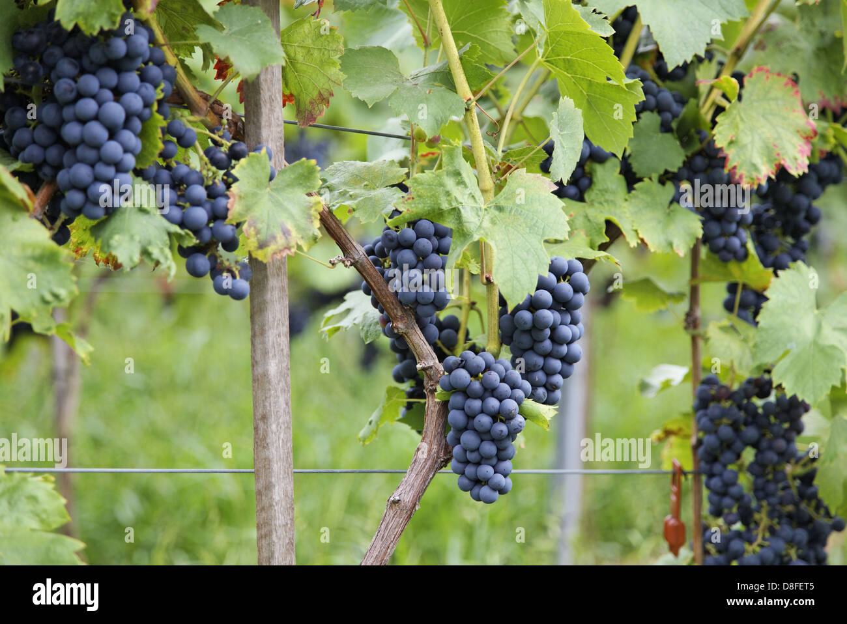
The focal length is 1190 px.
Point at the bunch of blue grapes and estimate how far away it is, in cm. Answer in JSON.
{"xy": [204, 202], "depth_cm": 77.0}
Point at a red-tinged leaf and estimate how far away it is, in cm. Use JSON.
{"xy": [765, 129], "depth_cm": 99.1}
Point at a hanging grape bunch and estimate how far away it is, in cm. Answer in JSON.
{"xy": [412, 284], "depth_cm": 82.5}
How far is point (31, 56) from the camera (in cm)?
75.5
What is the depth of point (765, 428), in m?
1.08
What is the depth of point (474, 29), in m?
0.93
